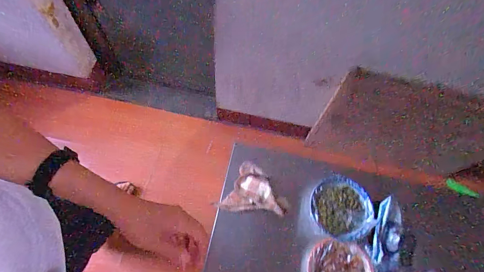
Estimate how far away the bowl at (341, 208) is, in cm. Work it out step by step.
Edge pixels: (309, 208), (373, 208)
True span: about 21.1 cm
Apparent span = 373 - 309 = 64 px
Focal length: about 280 px
Depth = focal length * true span / apparent span = 280 * 21.1 / 64 = 92.3 cm
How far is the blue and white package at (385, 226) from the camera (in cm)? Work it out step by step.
Edge pixels: (391, 195), (378, 264)
True span: about 22.3 cm
Apparent span = sqrt((391 - 378)^2 + (264 - 195)^2) = 70 px
Depth = focal length * true span / apparent span = 280 * 22.3 / 70 = 89.2 cm
